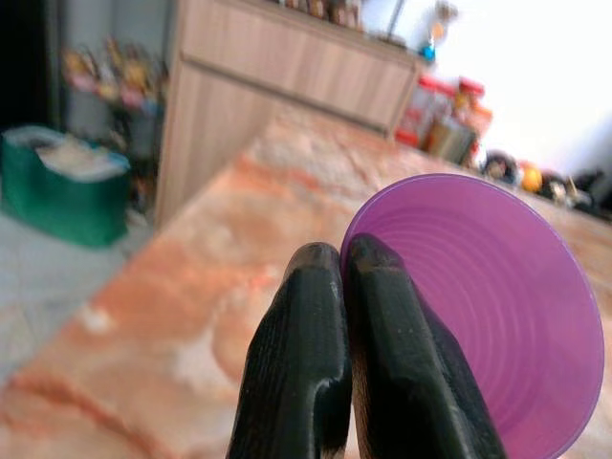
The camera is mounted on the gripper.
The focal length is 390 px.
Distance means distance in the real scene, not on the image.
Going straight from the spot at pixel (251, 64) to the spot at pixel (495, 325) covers 90.6 cm.
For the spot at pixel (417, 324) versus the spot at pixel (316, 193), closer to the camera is the spot at pixel (417, 324).
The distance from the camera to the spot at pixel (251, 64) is 90.1 cm.
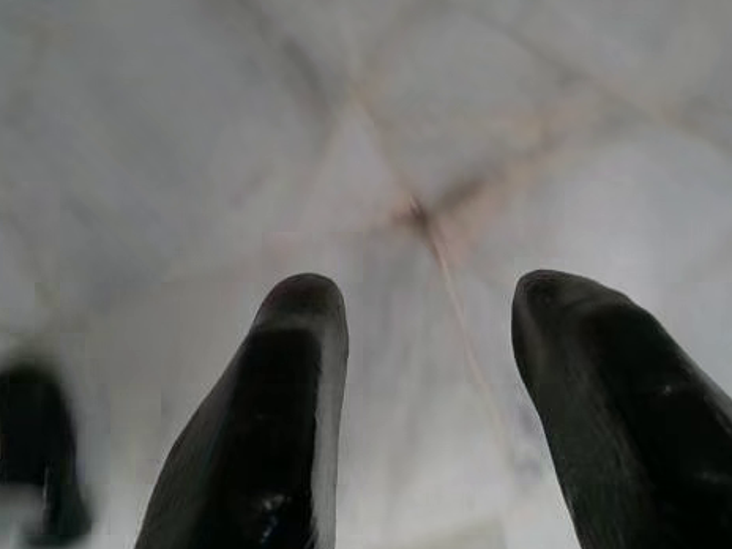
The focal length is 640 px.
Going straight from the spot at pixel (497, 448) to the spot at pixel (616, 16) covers 51.2 cm.
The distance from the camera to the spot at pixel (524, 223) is 64.8 cm.
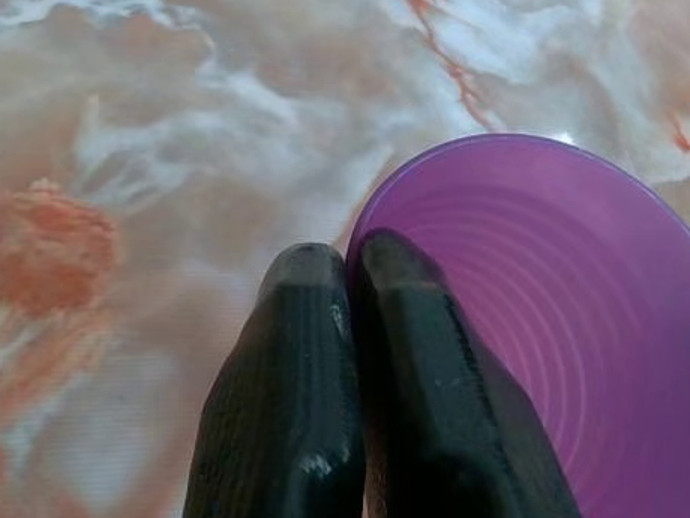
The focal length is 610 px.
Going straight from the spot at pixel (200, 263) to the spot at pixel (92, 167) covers 4.7 cm.
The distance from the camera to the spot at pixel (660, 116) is 27.7 cm.
